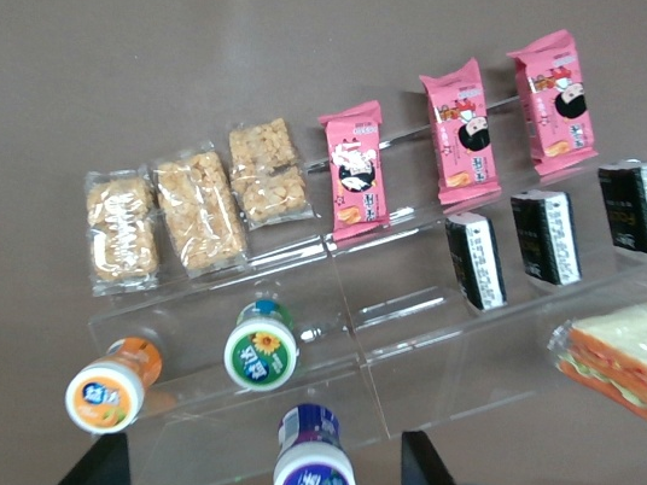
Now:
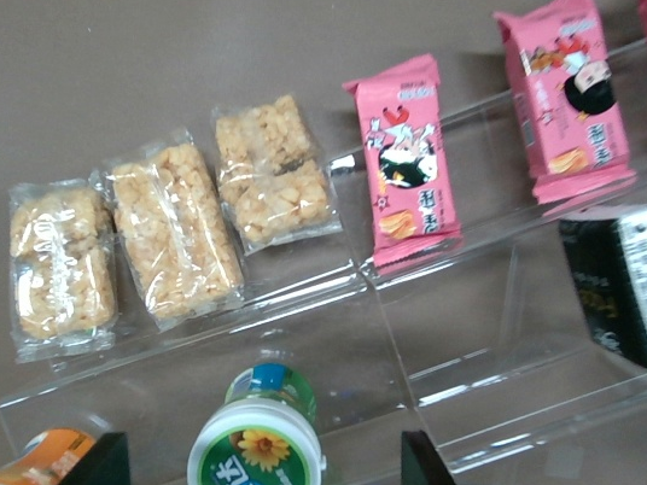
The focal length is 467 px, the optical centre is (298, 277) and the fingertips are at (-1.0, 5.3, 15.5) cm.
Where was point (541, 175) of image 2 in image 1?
[442, 186]
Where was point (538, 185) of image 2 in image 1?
[441, 192]
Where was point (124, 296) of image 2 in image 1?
[163, 253]
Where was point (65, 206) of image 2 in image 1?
[126, 191]
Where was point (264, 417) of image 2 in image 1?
[267, 326]
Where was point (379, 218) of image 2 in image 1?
[337, 210]
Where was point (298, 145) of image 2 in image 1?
[286, 156]
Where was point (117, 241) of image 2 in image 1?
[159, 215]
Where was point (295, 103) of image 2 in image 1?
[285, 124]
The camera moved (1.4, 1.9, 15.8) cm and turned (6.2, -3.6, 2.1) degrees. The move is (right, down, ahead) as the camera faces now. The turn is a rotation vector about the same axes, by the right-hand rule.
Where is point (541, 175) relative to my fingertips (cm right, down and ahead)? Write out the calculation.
In image 1: (442, 186)
Lens distortion: small
With the camera's turn undone = (442, 186) rotated by (-6.2, 3.6, -2.1) degrees = (470, 230)
Disparity in x = 470 - 541 = -71 px
Pixels from centre = 470 - 298 = 172 px
Depth = (focal length · move right - pixels from centre · move ahead) / disparity = (467 · 1.4 - 172 · 15.8) / (-71) = (653.8 - 2717.6) / (-71) = -2063.8 / (-71) = 29.1 cm
Right of the camera = (x - centre x) · depth / focal length = (541 - 298) · 29.1 / 467 = 15.1 cm
Down from the camera = (y - centre y) · depth / focal length = (175 - 277) · 29.1 / 467 = -6.4 cm
From the fingertips = (right, down, depth) - fingertips = (15.1, -6.4, 29.1) - (-1.0, 5.3, 15.5) = (16.1, -11.7, 13.6) cm
Would closing now pinch that exact spot? no
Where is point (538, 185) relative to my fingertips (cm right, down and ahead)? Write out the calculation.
In image 1: (441, 192)
Lens distortion: small
With the camera's turn undone = (441, 192) rotated by (-6.2, 3.6, -2.1) degrees = (469, 236)
Disparity in x = 469 - 538 = -69 px
Pixels from centre = 469 - 298 = 171 px
Depth = (focal length · move right - pixels from centre · move ahead) / disparity = (467 · 1.4 - 171 · 15.8) / (-69) = (653.8 - 2701.8) / (-69) = -2048 / (-69) = 29.7 cm
Right of the camera = (x - centre x) · depth / focal length = (538 - 298) · 29.7 / 467 = 15.3 cm
Down from the camera = (y - centre y) · depth / focal length = (185 - 277) · 29.7 / 467 = -5.9 cm
From the fingertips = (right, down, depth) - fingertips = (15.3, -5.9, 29.7) - (-1.0, 5.3, 15.5) = (16.3, -11.2, 14.2) cm
Would closing now pinch that exact spot? no
